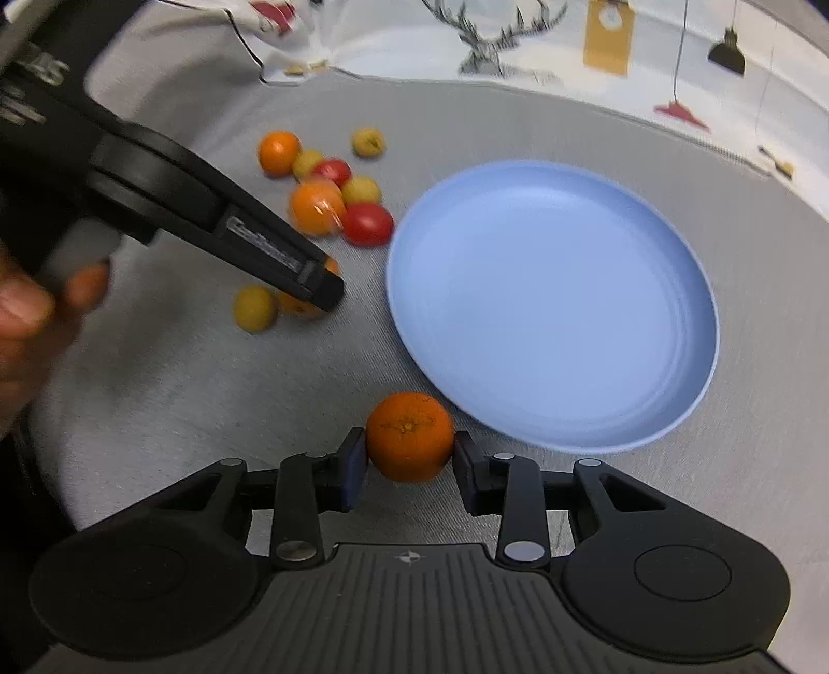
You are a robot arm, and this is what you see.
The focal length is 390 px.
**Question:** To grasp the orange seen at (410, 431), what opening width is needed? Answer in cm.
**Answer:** It measures about 3.0 cm.

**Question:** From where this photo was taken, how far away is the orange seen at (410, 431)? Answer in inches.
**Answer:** I'd estimate 5.1 in.

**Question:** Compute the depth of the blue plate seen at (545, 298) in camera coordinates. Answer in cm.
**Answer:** The blue plate seen at (545, 298) sits about 21.8 cm away.

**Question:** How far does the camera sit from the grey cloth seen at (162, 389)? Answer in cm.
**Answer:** It's 21.0 cm away.

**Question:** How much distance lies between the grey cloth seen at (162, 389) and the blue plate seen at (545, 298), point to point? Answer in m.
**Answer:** Best guess: 0.244 m.

